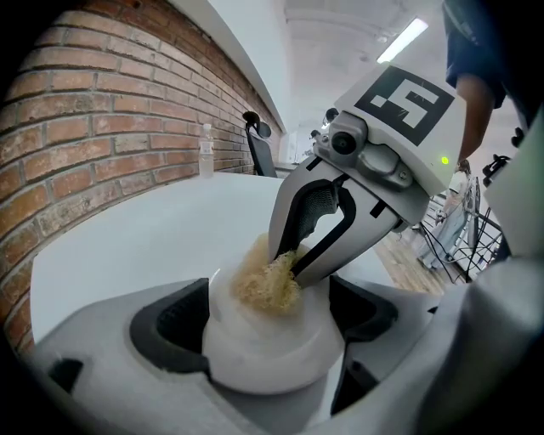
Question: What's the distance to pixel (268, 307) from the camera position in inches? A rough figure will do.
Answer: 4

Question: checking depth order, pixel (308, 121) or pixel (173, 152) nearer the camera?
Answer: pixel (173, 152)

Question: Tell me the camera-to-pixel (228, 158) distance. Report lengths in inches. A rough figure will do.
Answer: 31

